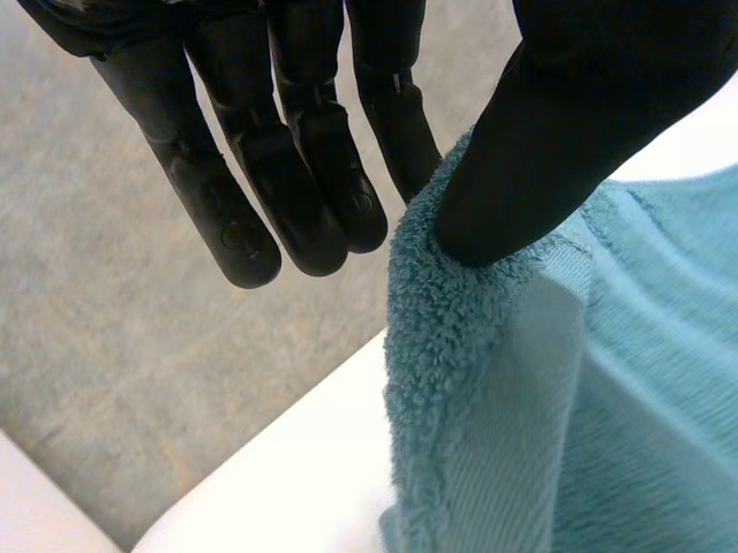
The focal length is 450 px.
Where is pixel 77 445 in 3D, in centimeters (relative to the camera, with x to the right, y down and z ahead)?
(-29.8, 16.8, 45.7)

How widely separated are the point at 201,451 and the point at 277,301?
0.597ft

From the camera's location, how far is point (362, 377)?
45.5cm

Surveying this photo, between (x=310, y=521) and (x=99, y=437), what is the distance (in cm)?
29.7

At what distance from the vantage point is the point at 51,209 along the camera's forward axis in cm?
44.6

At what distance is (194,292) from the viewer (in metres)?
0.486

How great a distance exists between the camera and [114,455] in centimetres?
46.6

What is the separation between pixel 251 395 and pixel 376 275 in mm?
198

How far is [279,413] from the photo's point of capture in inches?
20.19

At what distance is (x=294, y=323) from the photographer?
0.517 metres

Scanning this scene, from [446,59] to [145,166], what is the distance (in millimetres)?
381

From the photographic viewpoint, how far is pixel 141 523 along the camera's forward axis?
0.474 meters

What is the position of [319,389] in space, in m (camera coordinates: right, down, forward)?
(-0.055, 0.121, 0.500)

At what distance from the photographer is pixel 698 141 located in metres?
0.465

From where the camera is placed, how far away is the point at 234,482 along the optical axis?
429 mm

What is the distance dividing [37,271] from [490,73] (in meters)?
0.570

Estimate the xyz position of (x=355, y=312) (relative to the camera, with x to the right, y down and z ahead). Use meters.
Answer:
(-0.017, 0.038, 0.537)

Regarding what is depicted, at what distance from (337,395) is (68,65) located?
427 mm
